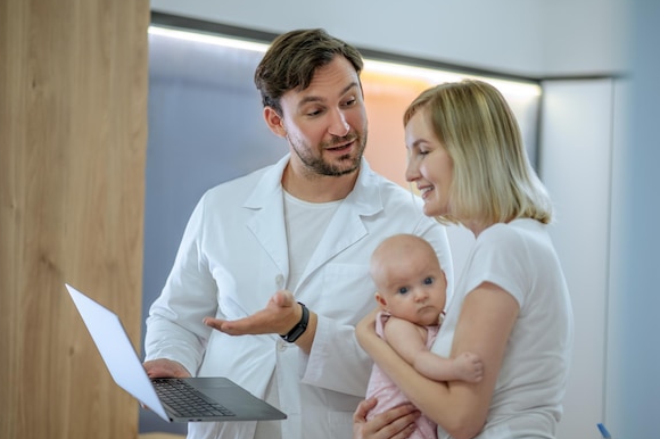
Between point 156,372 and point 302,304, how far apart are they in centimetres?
39

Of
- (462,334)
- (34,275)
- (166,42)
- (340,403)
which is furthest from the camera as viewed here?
(166,42)

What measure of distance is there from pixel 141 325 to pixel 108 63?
1.07 metres

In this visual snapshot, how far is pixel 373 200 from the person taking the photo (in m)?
2.24

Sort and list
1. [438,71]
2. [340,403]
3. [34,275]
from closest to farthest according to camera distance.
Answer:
[340,403], [34,275], [438,71]

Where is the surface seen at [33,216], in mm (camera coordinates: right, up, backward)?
(-1002, 10, -3108)

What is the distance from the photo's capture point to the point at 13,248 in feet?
10.0

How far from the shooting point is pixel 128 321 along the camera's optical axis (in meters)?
3.35

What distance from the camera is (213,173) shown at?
3.88 meters

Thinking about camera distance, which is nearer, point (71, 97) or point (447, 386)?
point (447, 386)

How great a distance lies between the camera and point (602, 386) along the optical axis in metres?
4.78

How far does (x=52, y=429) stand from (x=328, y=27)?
7.00 feet

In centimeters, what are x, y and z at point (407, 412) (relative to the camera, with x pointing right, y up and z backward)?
(14, -36, -170)

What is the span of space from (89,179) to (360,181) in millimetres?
1358

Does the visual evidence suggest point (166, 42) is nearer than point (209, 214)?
No

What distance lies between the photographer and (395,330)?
1.70 meters

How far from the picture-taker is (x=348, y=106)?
2.22 m

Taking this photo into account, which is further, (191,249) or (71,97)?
(71,97)

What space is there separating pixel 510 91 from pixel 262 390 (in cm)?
324

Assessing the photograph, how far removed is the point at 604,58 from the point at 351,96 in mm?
3010

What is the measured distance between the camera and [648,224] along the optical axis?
0.81m

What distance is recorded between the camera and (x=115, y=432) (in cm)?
333

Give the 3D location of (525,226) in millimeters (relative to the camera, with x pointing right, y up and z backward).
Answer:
(330, -13, -1548)
